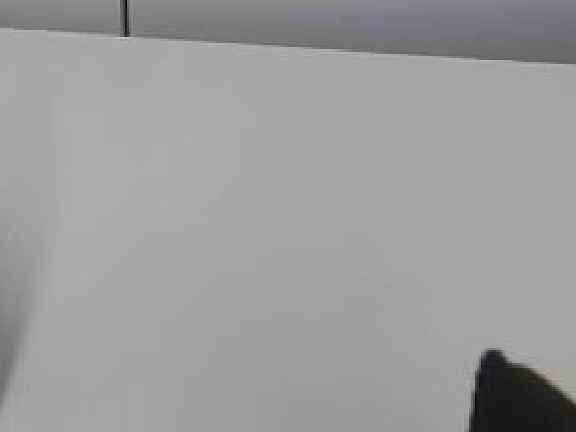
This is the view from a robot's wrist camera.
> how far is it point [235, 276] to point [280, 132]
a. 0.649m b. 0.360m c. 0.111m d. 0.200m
c. 0.111m
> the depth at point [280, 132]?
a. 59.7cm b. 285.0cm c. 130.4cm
a. 59.7cm
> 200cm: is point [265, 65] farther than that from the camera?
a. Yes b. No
b. No
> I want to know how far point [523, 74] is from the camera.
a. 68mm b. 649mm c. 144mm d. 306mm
b. 649mm
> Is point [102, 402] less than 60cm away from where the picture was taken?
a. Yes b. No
a. Yes
